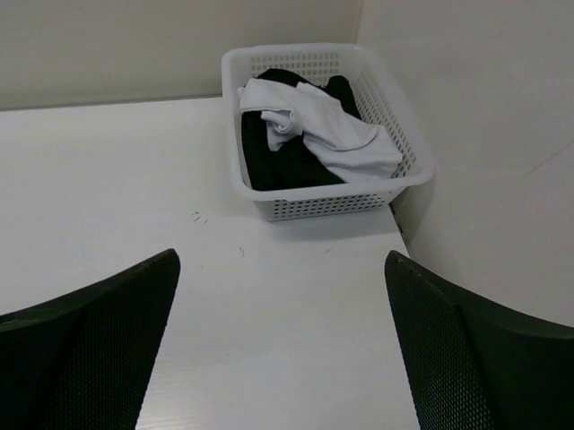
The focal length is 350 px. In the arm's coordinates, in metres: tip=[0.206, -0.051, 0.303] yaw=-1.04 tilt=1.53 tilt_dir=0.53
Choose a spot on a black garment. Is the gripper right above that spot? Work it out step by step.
Black garment: at (290, 167)
Where the gripper would land: (282, 393)
Gap right in the image: about 0.002 m
Gap up in the image: about 0.284 m
Image right, in the arm's axes = (cos(yaw), sin(yaw)) = (cos(-1.04), sin(-1.04)) = (0.506, -0.862)
Image up, in the arm's axes = (-sin(yaw), cos(yaw)) = (0.862, 0.506)
Move = gap right * image right + gap up * image up = 0.002 * (0.506, -0.862) + 0.284 * (0.862, 0.506) = (0.246, 0.142) m
Goal = tip + move = (0.206, -0.051) + (0.246, 0.142) = (0.452, 0.091) m
Length of the move = sqrt(0.246^2 + 0.142^2) = 0.284 m
Lined up (within 0.02 m)? 0.284 >= 0.02, so no
